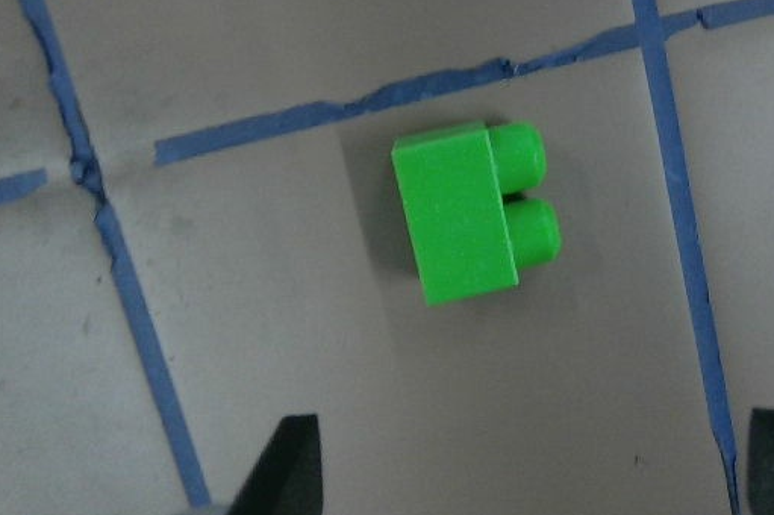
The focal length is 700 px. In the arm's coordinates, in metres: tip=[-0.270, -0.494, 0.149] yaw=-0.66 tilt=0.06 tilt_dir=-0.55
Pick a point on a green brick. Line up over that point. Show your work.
Green brick: at (473, 238)
Where the gripper would land: (492, 291)
Gap right in the picture ≈ -0.007 m
Gap up in the picture ≈ 0.021 m
Picture right, in the arm's axes = (cos(yaw), sin(yaw)) = (cos(-0.66), sin(-0.66)) = (0.790, -0.613)
Picture up, in the arm's axes = (-sin(yaw), cos(yaw)) = (0.613, 0.790)
Move = gap right × picture right + gap up × picture up = -0.007 × (0.790, -0.613) + 0.021 × (0.613, 0.790) = (0.007, 0.021) m
New position = tip + move = (-0.270, -0.494) + (0.007, 0.021) = (-0.263, -0.473) m
Distance to move = √(0.007² + 0.021²) = 0.022 m
Lined up before the move (within 0.02 m)? 0.022 ≥ 0.02, so no
